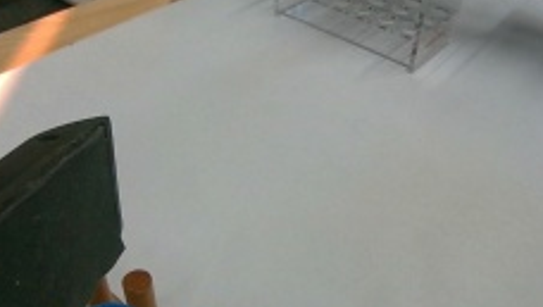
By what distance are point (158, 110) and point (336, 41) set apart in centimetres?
17.8

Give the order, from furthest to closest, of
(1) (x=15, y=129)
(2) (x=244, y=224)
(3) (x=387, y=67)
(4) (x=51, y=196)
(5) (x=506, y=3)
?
(5) (x=506, y=3) → (3) (x=387, y=67) → (1) (x=15, y=129) → (2) (x=244, y=224) → (4) (x=51, y=196)

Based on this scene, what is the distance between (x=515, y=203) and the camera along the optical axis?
0.32m

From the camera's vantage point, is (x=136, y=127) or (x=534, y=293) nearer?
(x=534, y=293)

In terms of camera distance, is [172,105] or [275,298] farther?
[172,105]

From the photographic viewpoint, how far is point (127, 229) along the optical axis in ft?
0.99

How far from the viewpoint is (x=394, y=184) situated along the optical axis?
1.085 feet

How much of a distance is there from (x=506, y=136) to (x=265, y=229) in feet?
0.64

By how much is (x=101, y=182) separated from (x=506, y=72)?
42.7cm

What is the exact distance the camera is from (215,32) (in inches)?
18.67

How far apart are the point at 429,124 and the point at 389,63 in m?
0.09

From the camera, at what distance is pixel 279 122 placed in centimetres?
37.7

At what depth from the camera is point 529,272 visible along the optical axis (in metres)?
0.28

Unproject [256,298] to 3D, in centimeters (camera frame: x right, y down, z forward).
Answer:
(-0.7, 7.3, 26.9)

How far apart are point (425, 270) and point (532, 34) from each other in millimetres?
325

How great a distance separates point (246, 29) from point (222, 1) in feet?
0.21

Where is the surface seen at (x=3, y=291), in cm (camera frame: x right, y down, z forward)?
(-3.1, 1.6, 6.4)

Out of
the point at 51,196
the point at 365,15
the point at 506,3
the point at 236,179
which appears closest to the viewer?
the point at 51,196

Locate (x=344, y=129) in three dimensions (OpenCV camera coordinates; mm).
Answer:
(53, -17, 371)

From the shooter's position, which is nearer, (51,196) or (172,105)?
(51,196)

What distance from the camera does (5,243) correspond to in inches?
2.51

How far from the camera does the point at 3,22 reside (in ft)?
5.74

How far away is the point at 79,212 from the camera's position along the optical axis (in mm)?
79
